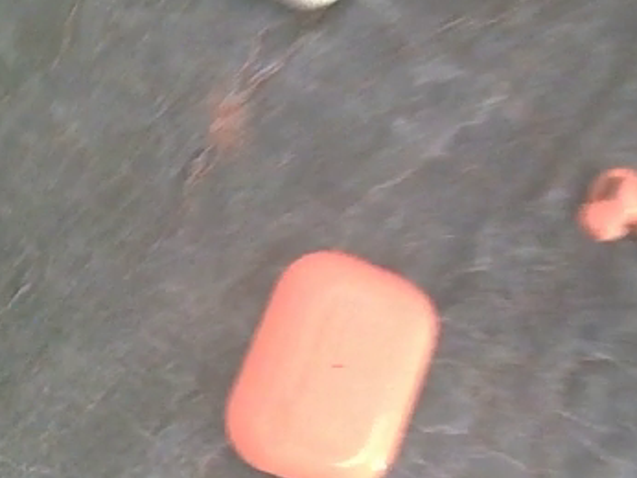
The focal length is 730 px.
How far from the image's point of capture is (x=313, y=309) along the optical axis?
0.613 feet

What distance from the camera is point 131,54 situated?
21.9 cm

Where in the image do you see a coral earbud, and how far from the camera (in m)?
[626,212], 0.208 m

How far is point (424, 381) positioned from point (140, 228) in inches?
3.53

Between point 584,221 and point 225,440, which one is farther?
point 584,221

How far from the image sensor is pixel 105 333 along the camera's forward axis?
7.79 inches

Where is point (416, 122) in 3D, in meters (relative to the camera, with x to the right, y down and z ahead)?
(0.030, -0.035, 0.222)

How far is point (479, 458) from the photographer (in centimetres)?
19.7

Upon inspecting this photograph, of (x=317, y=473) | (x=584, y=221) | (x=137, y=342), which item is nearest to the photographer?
(x=317, y=473)

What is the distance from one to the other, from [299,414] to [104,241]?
2.87 inches

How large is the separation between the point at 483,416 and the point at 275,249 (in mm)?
76

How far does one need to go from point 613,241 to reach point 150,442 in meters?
0.15

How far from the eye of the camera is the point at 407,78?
22.6 centimetres

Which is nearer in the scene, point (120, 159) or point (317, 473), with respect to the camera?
point (317, 473)

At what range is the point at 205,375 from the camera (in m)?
0.20

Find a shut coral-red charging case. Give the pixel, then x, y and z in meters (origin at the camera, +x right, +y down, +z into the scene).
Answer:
[334, 370], at (0.004, 0.033, 0.182)

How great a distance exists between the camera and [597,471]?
199 millimetres

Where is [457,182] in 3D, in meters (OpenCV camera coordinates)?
(0.042, -0.017, 0.218)

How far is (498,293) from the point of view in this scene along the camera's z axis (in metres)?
0.21
